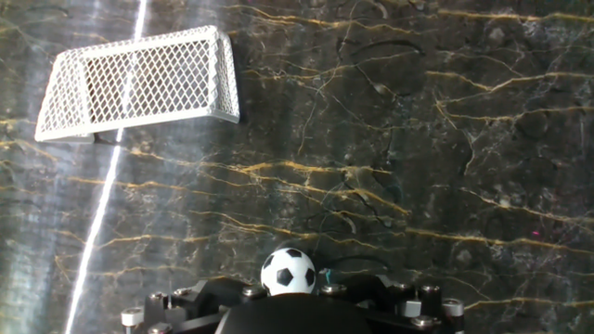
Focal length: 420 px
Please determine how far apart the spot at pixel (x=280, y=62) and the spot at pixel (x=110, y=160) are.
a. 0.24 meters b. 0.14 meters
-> b
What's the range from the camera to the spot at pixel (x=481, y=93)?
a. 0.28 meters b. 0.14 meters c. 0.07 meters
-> a
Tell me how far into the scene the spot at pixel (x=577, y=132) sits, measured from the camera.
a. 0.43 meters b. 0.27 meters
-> b
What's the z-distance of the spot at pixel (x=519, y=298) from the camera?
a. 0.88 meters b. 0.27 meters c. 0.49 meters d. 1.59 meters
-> b
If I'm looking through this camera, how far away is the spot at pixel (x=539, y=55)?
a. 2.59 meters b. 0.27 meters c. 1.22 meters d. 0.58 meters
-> b
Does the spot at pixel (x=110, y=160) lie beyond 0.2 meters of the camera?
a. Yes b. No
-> a
